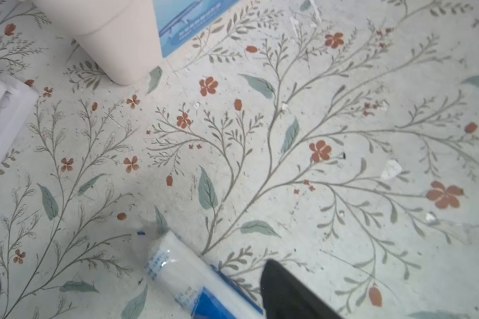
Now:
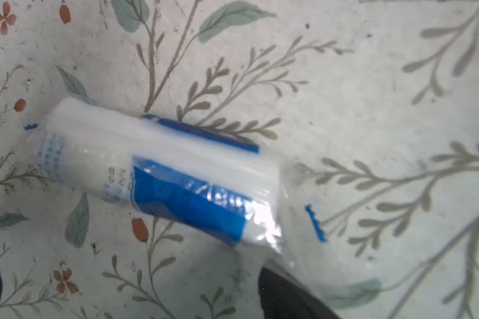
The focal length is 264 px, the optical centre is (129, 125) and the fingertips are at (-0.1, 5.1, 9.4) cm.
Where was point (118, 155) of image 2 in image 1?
[193, 282]
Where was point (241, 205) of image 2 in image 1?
out of view
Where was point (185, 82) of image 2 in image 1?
[227, 249]
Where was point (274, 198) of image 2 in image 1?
out of view
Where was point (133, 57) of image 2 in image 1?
[202, 222]
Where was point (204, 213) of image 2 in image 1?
out of view
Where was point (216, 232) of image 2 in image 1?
out of view
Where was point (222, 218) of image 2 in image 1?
out of view
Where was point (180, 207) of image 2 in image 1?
out of view
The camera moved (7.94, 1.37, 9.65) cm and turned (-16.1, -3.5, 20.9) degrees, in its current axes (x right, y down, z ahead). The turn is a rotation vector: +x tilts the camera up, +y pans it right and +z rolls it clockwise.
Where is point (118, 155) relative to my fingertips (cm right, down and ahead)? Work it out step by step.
Match in image 1: (193, 282)
Lens distortion: small
Corrected for the turn = (193, 282) rotated by (16.1, 3.5, -20.9) degrees = (238, 166)
Shift in x = 238 - 118 = 120 px
Pixels from centre = 238 - 129 = 109 px
Depth = (focal length * move right - pixels from centre * move ahead) / shift = (264 * 7.94 - 109 * 9.65) / 120 = (2096.16 - 1051.85) / 120 = 1044.31 / 120 = 8.7 cm
Right of the camera = (x - centre x) * depth / focal length = (118 - 129) * 8.7 / 264 = -0.4 cm
Down from the camera = (y - centre y) * depth / focal length = (155 - 125) * 8.7 / 264 = 1.0 cm
From the fingertips = (right, down, depth) - fingertips = (-0.4, 1.0, 8.7) - (-0.1, 5.1, 9.4) = (-0.3, -4.1, -0.7) cm
Between the fingers? no
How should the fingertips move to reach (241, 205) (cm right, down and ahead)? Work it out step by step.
Match in image 1: out of view, so can't triangulate
Estimated depth ≈ 7.9 cm
Right of the camera ≈ 3.4 cm
Down from the camera ≈ 2.2 cm
From the fingertips = (right, down, depth) - fingertips = (3.4, 2.2, 7.9) - (-0.1, 5.1, 9.4) = (3.5, -2.9, -1.5) cm
Between the fingers? no
